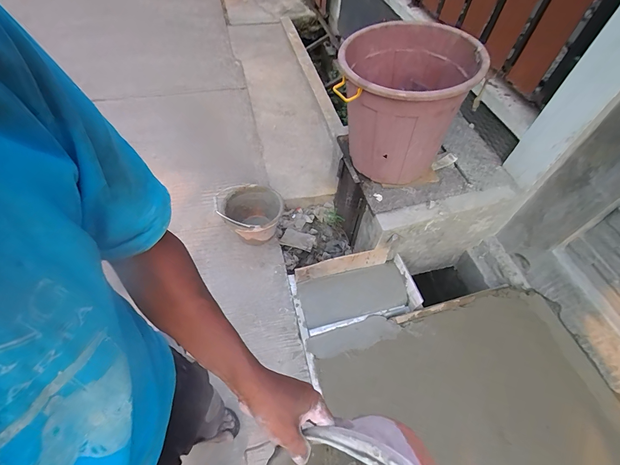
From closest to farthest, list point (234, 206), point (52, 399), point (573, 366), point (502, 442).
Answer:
1. point (52, 399)
2. point (502, 442)
3. point (573, 366)
4. point (234, 206)

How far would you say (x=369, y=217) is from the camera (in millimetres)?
1264

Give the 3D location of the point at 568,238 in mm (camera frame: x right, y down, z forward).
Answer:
(966, 24, 1153)

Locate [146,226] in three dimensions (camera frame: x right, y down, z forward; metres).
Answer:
(-0.164, -0.006, 0.310)

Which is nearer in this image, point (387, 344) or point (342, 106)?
point (387, 344)

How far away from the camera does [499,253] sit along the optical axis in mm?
1402

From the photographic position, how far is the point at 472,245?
1468mm

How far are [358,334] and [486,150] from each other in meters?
0.970

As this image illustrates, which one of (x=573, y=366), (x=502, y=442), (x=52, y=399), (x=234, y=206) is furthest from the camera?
(x=234, y=206)

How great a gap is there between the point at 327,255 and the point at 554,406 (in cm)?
96.4

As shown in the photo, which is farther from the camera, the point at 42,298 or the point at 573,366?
the point at 573,366

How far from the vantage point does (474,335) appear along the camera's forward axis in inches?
46.73

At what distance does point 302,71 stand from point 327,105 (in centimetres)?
43.5

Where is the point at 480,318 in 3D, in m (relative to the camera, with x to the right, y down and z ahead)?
(0.677, 0.342, 1.226)

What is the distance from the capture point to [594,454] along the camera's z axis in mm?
858

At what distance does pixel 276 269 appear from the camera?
1.368 meters

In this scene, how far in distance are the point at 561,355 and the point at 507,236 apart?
0.505m

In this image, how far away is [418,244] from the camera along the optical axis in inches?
52.55

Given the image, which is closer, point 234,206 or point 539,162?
point 539,162

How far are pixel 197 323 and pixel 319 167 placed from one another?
1459mm

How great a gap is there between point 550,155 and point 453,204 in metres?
0.382

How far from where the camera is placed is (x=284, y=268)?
137.1 cm

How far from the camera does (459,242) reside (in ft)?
4.665
